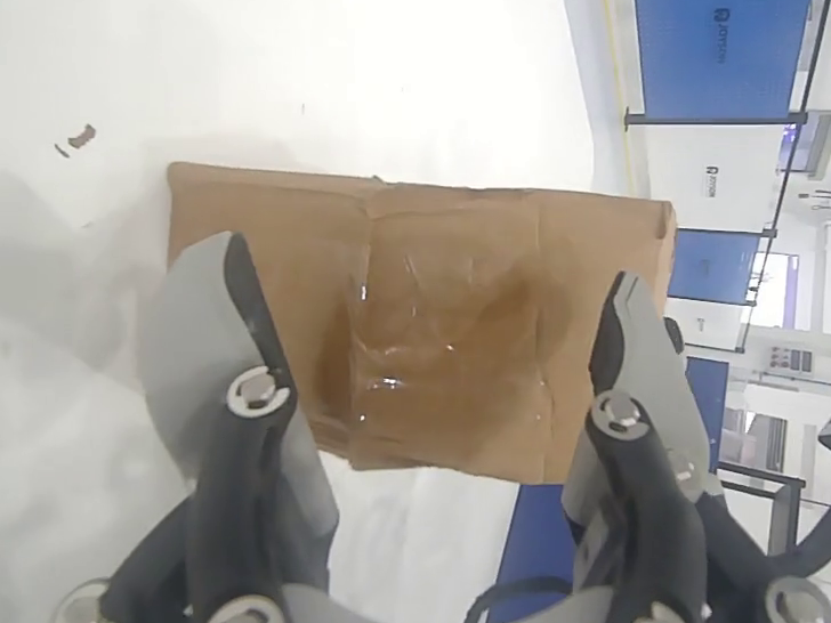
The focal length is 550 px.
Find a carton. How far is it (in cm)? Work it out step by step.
Location: (443, 217)
Edges: (402, 468), (422, 185)
Size in pixels = √((422 − 402)² + (468 − 185)²) = 284 px
Real size ≈ 7.8 cm
Depth = focal length × real size / size in pixels = 550 × 7.8 / 284 = 15.1 cm
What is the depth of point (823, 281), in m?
6.078
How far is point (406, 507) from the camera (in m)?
0.343
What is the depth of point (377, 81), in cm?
26.6
